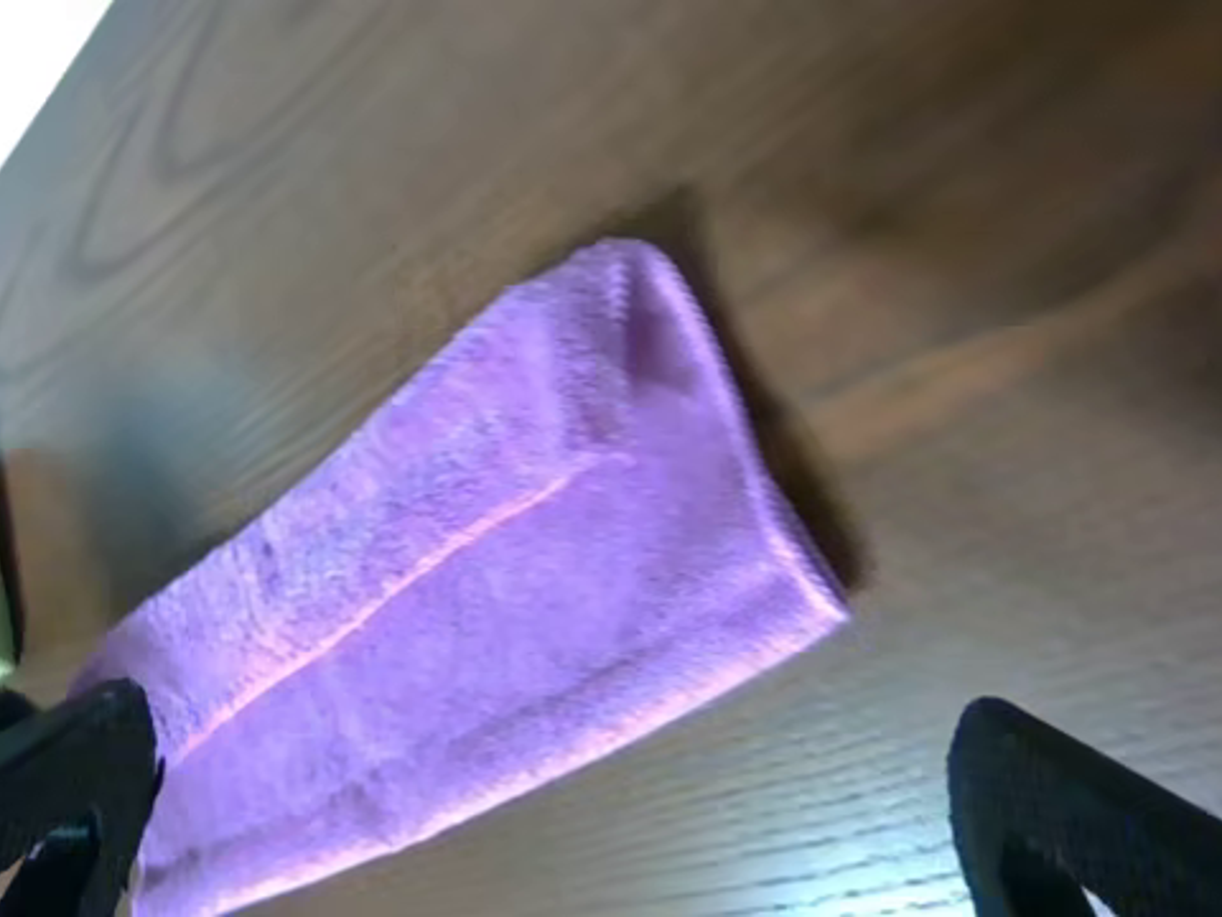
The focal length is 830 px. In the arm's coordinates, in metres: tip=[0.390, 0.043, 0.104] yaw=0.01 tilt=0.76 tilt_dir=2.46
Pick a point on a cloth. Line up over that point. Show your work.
Cloth: pixel (535, 569)
Spot straight below the gripper: (840, 627)
Offset right in the image ≈ -0.082 m
Offset up in the image ≈ 0.008 m
Image right, in the arm's axes = (cos(yaw), sin(yaw)) = (cos(0.01), sin(0.01)) = (1.000, 0.010)
Image up, in the arm's axes = (-sin(yaw), cos(yaw)) = (-0.010, 1.000)
Move = offset right × image right + offset up × image up = -0.082 × (1.000, 0.010) + 0.008 × (-0.010, 1.000) = (-0.082, 0.007) m
Target = tip + move = (0.390, 0.043) + (-0.082, 0.007) = (0.308, 0.050) m
Distance to move = √((-0.082)² + 0.007²) = 0.082 m
Lined up to begin with (within 0.02 m)? 0.082 ≥ 0.02, so no
